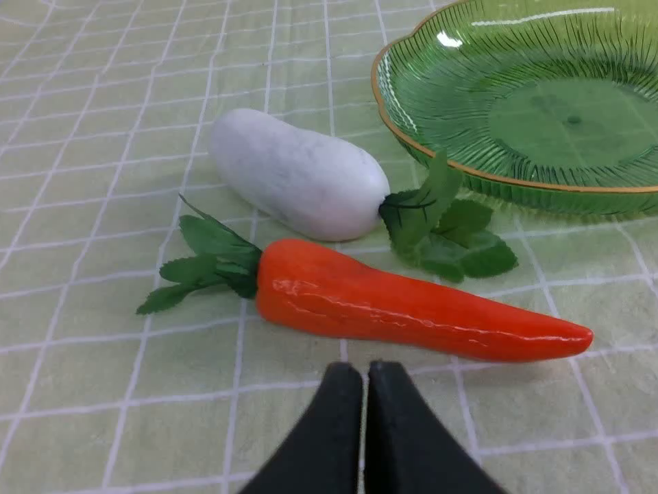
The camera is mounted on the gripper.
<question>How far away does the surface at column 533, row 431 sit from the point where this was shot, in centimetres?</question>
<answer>That's 23.4 cm.</answer>
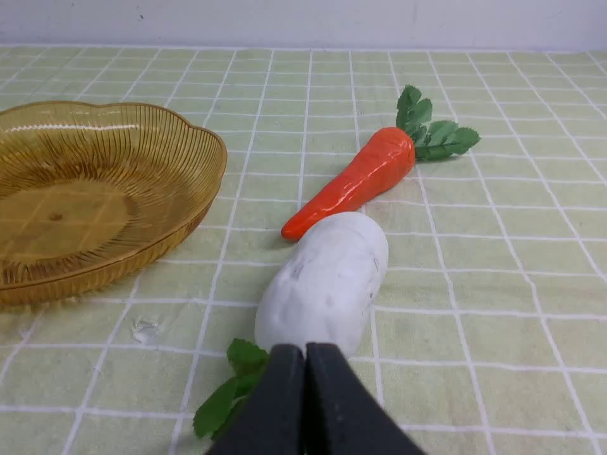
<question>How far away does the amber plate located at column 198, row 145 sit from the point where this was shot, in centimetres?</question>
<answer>That's 44.6 cm.</answer>
